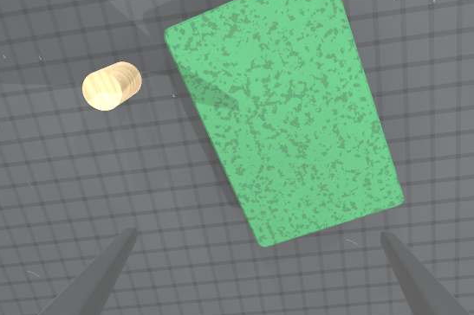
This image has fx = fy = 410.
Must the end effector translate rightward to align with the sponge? yep
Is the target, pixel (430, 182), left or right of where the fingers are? right
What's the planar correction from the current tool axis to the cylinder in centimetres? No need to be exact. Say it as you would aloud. seven centimetres to the left; two centimetres up
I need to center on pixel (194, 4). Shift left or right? left
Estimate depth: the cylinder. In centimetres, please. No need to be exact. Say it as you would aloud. nineteen centimetres
